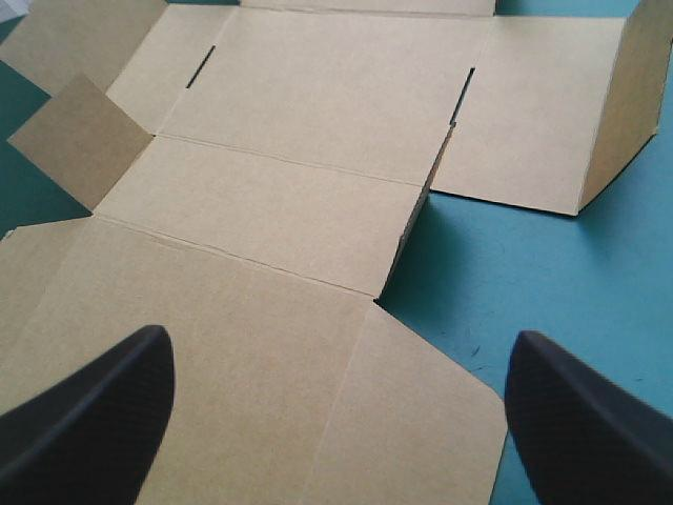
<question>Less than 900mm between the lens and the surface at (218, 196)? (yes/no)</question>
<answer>Yes</answer>
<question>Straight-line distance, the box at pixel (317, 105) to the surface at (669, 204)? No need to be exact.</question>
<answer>Approx. 280mm</answer>
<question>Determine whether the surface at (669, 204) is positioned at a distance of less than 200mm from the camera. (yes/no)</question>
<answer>No</answer>
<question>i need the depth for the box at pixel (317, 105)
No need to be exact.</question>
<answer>Approx. 465mm</answer>
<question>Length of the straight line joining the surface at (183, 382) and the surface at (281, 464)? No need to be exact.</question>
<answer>Approx. 94mm</answer>
